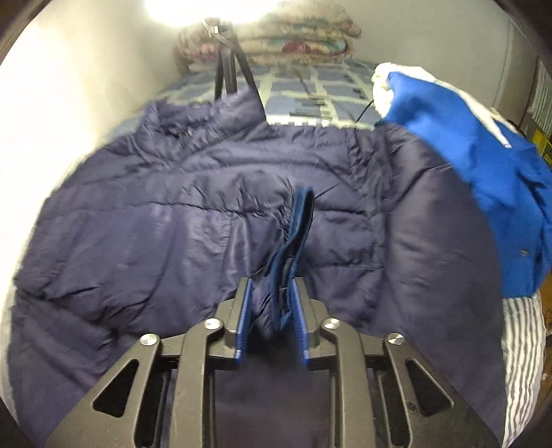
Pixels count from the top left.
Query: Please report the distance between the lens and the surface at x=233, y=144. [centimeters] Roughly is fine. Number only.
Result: 24
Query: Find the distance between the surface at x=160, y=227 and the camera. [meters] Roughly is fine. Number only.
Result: 0.18
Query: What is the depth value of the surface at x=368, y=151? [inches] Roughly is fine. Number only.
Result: 8
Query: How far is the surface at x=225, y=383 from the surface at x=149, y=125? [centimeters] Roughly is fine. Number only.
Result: 35
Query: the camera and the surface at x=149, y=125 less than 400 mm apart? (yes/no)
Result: yes
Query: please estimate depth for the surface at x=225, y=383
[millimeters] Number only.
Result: 104
